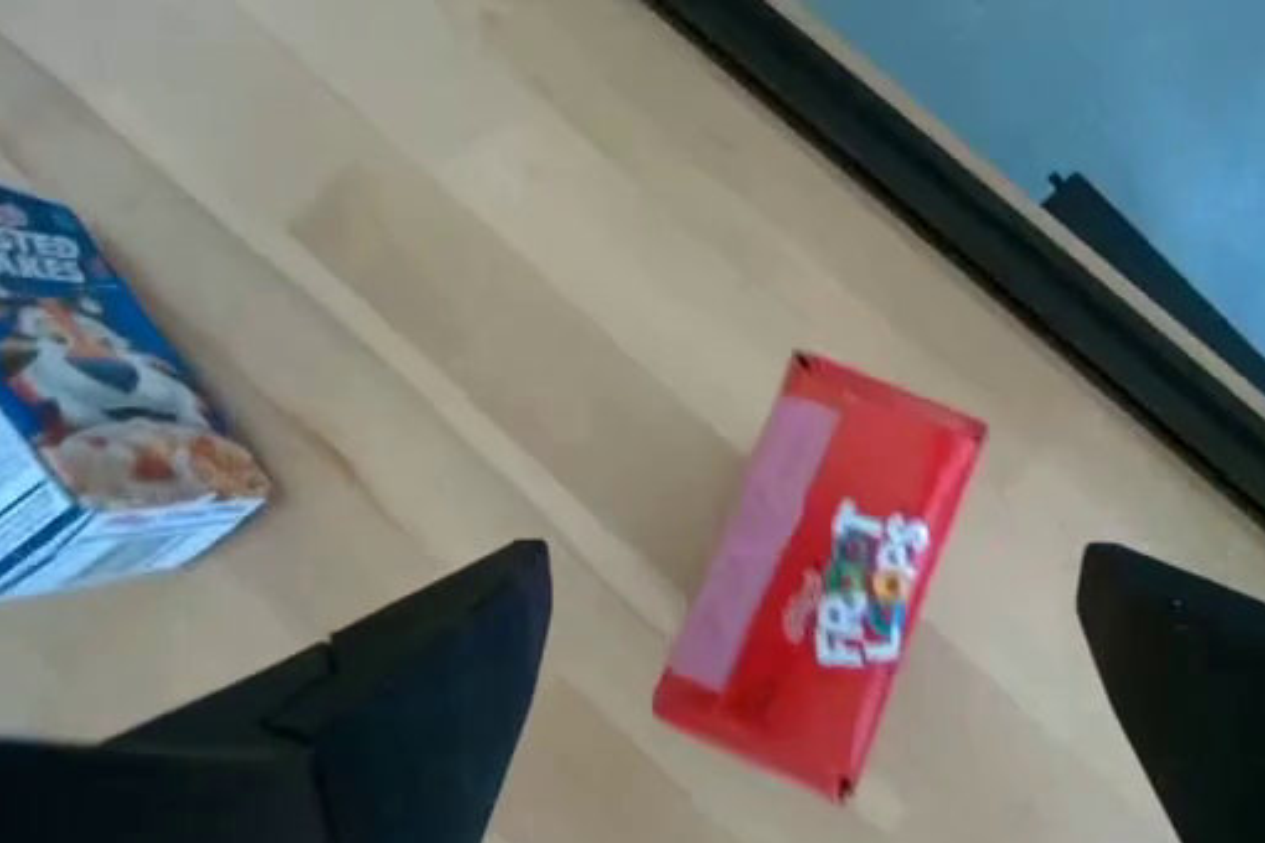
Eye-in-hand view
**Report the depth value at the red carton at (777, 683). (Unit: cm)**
about 14.2 centimeters

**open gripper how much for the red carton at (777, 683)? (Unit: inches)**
about 1.5 inches

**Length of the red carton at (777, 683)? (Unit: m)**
about 0.071 meters

